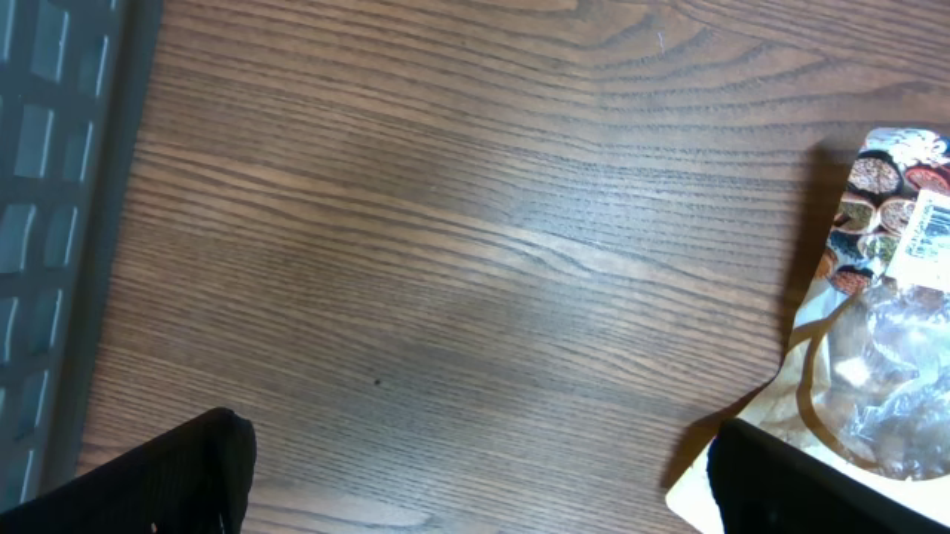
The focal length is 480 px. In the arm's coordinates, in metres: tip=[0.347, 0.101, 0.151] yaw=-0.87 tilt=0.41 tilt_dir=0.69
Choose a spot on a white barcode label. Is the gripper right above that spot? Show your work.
White barcode label: pixel (918, 266)
Where the gripper would land: (474, 319)
Error right in the image: about 0.190 m
Error up in the image: about 0.032 m
Image right, in the arm's axes = (cos(yaw), sin(yaw)) = (cos(-0.87), sin(-0.87)) = (0.645, -0.764)
Image up, in the arm's axes = (-sin(yaw), cos(yaw)) = (0.764, 0.645)
Move = error right * image right + error up * image up = 0.190 * (0.645, -0.764) + 0.032 * (0.764, 0.645) = (0.147, -0.125) m
Goal = tip + move = (0.347, 0.101) + (0.147, -0.125) = (0.494, -0.024) m
Distance to move = sqrt(0.147^2 + (-0.125)^2) = 0.193 m
Lined up (within 0.02 m)? 0.193 >= 0.02, so no
